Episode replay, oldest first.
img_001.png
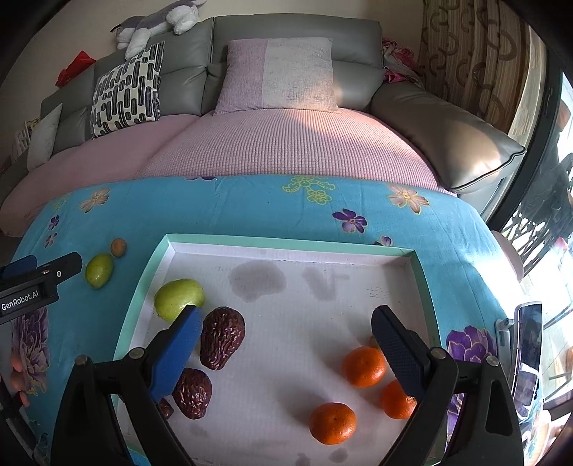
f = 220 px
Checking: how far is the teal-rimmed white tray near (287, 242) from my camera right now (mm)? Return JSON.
{"answer_mm": 231}
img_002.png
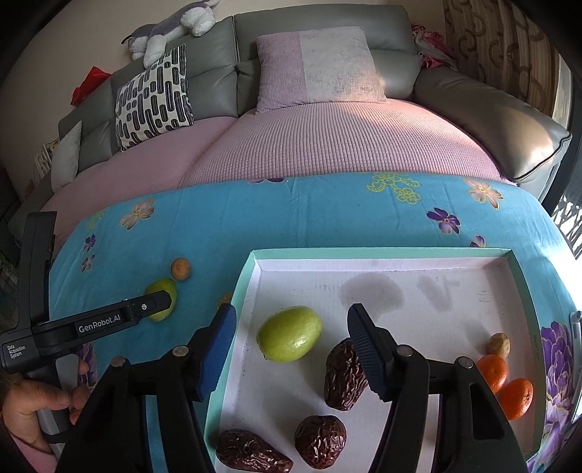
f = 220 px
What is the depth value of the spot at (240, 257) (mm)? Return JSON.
{"answer_mm": 248}
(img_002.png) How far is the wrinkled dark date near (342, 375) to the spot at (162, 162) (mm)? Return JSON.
{"answer_mm": 625}
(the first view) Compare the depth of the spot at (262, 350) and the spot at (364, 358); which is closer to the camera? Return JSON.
{"answer": "spot at (364, 358)"}
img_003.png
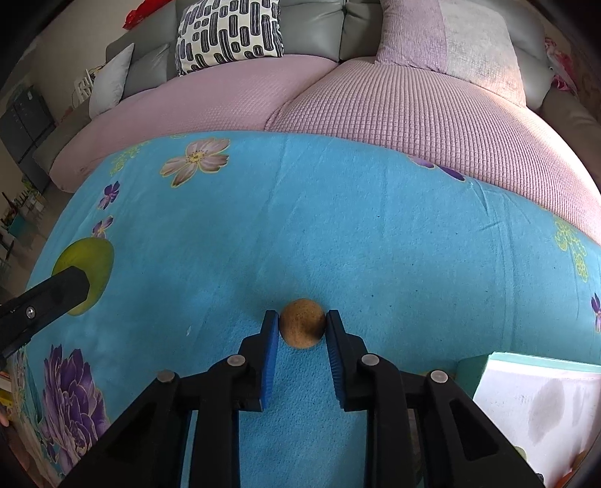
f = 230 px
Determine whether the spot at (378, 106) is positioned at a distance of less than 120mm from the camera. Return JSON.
{"answer": false}
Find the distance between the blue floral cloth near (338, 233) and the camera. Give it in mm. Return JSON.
{"answer_mm": 153}
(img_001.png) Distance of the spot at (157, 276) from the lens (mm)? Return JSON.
{"answer_mm": 215}
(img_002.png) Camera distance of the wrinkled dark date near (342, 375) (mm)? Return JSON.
{"answer_mm": 130}
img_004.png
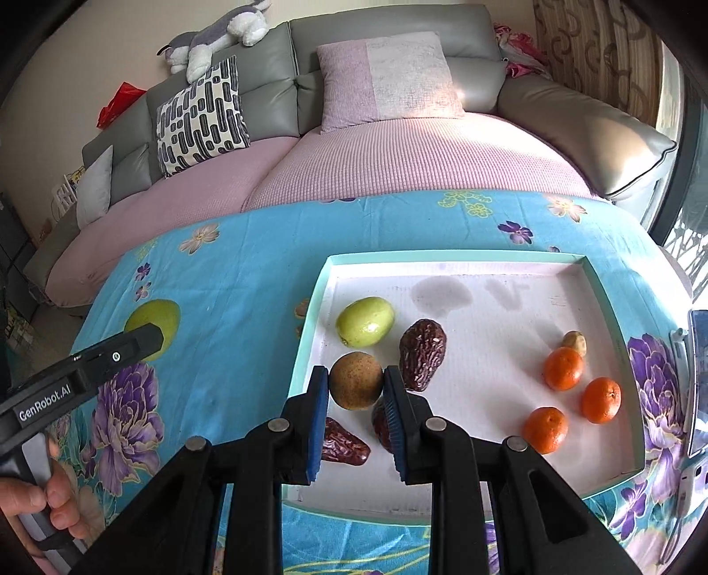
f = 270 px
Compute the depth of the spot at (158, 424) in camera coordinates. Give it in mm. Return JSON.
{"answer_mm": 219}
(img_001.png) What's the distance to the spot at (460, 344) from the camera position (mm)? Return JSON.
{"answer_mm": 168}
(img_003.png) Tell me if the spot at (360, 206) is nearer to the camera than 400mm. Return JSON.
{"answer": true}
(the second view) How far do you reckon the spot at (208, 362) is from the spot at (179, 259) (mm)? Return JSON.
{"answer_mm": 195}
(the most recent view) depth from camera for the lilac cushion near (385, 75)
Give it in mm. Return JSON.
{"answer_mm": 546}
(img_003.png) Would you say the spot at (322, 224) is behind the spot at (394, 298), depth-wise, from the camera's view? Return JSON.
{"answer": true}
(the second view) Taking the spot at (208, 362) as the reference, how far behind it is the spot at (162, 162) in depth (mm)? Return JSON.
{"answer_mm": 433}
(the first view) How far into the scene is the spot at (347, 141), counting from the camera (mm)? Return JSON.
{"answer_mm": 445}
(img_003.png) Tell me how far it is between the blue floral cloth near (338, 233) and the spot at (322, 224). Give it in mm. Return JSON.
{"answer_mm": 13}
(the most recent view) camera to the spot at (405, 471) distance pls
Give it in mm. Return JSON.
{"answer_mm": 66}
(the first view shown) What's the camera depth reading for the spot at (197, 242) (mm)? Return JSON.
{"answer_mm": 234}
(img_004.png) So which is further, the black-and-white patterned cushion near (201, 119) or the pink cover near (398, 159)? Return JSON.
{"answer": "black-and-white patterned cushion"}
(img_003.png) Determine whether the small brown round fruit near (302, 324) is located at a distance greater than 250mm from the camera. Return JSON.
{"answer": false}
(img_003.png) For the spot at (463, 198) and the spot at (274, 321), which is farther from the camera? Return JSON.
{"answer": "spot at (463, 198)"}
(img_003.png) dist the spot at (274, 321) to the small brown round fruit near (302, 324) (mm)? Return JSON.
{"answer_mm": 14}
